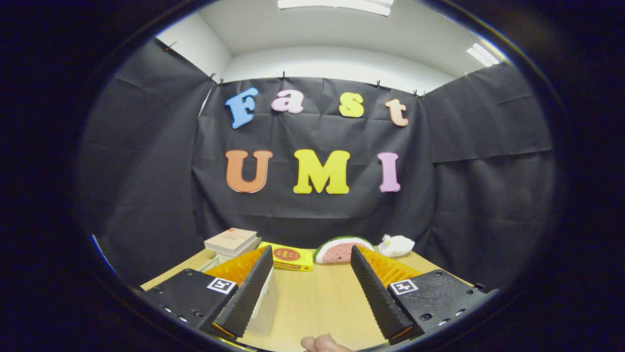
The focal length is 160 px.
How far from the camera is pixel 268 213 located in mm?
987

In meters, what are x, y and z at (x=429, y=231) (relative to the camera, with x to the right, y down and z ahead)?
(0.910, 0.495, 0.932)

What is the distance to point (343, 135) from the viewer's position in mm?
1069

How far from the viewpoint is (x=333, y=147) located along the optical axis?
3.473 feet

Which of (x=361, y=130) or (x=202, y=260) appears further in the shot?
(x=361, y=130)

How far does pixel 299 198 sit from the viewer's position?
1.011m

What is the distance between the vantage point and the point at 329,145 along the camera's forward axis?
1.058 metres

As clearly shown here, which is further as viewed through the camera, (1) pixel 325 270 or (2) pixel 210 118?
(2) pixel 210 118

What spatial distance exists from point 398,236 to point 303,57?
1934 millimetres

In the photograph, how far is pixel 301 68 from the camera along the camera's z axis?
118.2 cm

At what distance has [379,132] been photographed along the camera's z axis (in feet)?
3.551

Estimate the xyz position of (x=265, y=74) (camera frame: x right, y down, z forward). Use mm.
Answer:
(-451, -1082, 1164)

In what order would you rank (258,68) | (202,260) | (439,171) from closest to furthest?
(202,260)
(439,171)
(258,68)

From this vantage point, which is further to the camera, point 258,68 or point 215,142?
point 258,68

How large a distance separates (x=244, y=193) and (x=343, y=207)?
666 millimetres

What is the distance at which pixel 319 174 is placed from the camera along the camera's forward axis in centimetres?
103.4

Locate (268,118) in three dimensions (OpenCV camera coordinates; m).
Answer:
(-0.327, -0.486, 1.086)

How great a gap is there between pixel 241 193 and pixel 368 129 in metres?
1.033

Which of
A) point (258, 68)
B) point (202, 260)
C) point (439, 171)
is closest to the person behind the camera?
point (202, 260)

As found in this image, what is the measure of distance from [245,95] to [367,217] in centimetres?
145.6

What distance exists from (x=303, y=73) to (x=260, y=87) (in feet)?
1.352

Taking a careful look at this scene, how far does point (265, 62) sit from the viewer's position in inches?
47.28

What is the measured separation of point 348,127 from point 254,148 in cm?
68.5
